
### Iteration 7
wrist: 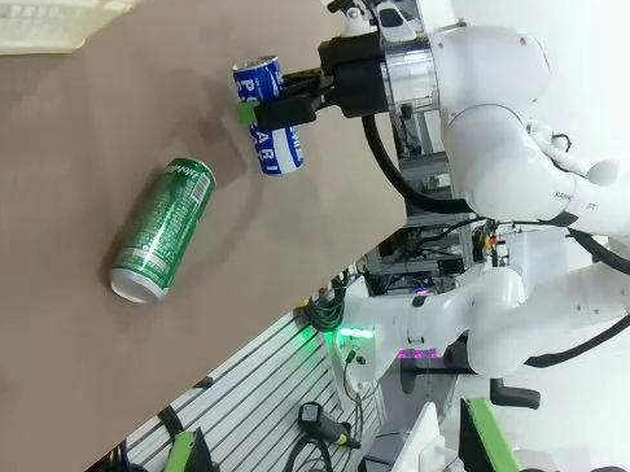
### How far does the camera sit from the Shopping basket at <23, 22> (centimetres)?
24.4 centimeters


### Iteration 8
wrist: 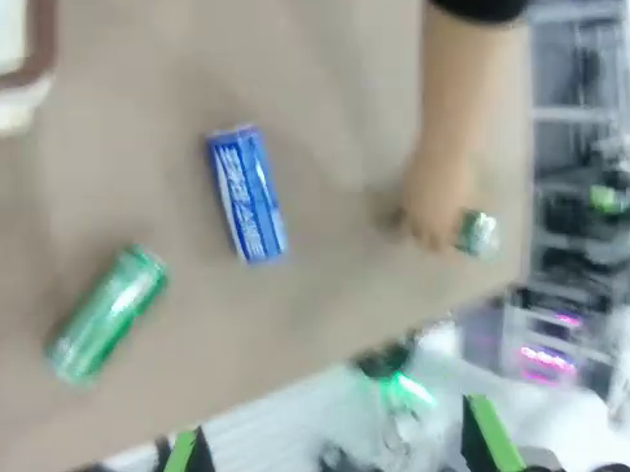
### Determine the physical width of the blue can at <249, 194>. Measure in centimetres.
5.2 centimeters

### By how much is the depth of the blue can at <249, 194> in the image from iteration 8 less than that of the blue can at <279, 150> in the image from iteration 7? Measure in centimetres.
10.0 centimeters

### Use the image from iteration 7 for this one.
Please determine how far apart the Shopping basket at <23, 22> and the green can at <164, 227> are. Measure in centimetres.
20.6 centimeters

